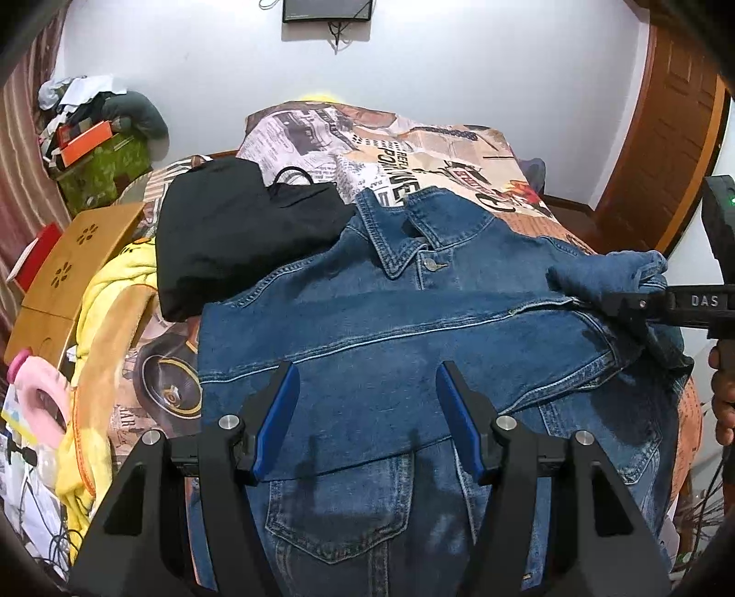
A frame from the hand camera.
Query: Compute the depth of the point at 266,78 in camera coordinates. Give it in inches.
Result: 39.1 in
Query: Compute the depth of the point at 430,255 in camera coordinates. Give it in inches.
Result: 11.8 in
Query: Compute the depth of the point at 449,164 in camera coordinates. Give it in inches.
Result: 23.6 in
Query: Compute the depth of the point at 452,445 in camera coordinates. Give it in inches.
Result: 6.6 in
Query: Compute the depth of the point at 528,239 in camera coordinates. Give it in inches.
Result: 11.8 in
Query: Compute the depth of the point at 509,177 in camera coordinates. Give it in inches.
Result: 24.3 in
